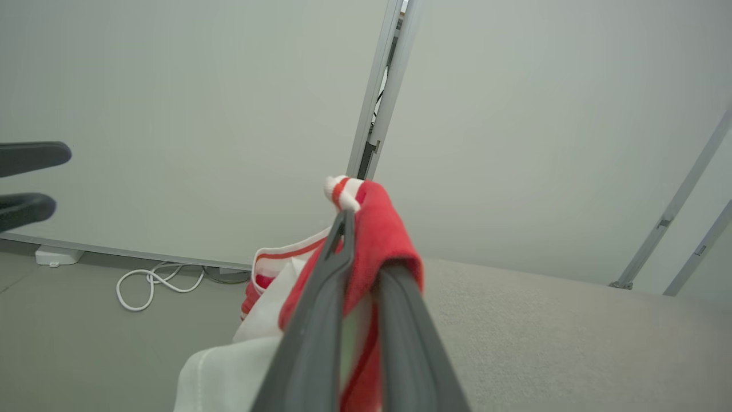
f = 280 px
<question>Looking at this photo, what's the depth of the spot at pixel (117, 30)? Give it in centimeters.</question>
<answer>It's about 53.2 cm away.</answer>
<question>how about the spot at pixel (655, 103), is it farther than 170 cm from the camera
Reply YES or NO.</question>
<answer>NO</answer>
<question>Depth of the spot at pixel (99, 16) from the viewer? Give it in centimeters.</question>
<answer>The depth is 51.7 cm.</answer>
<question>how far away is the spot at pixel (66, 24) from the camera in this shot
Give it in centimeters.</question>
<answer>It's roughly 51.3 cm from the lens.</answer>
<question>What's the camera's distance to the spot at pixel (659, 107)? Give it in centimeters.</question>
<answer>Depth: 74.5 cm.</answer>
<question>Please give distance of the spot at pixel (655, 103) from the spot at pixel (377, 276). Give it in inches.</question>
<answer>Around 43.2 in, point to point.</answer>
